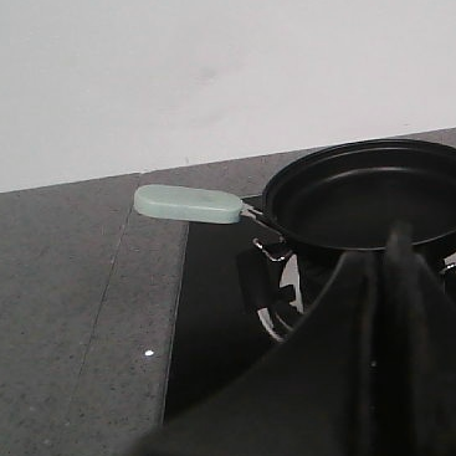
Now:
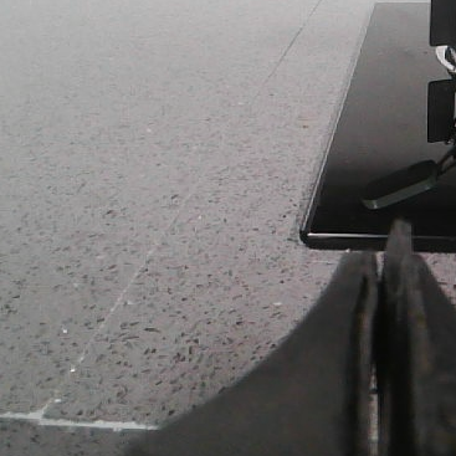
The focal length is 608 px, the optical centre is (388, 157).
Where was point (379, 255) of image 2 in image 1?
out of view
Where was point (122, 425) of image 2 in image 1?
out of view
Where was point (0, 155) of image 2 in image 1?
out of view
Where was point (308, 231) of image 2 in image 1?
out of view
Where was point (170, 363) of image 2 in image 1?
out of view
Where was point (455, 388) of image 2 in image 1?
on the gripper
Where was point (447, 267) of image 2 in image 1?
out of view
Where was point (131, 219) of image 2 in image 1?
out of view
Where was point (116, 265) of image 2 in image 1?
out of view
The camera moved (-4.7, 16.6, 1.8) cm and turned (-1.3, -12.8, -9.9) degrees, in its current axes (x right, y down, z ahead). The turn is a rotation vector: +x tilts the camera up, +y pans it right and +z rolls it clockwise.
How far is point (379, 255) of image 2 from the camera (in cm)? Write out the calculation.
In image 1: out of view, so can't triangulate
Depth: about 25.0 cm
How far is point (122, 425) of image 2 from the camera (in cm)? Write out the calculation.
In image 1: out of view, so can't triangulate
Depth: about 17.3 cm
